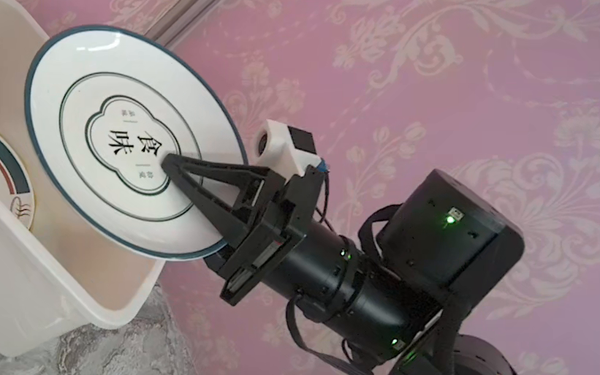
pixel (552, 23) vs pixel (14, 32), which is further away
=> pixel (552, 23)
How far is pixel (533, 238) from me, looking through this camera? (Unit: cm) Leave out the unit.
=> 66.7
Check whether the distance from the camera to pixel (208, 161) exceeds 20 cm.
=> yes
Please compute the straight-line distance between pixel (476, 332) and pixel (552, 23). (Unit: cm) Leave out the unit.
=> 34.1
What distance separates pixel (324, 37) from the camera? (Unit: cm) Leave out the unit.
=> 73.7
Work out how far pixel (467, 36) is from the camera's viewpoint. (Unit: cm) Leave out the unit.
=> 68.3
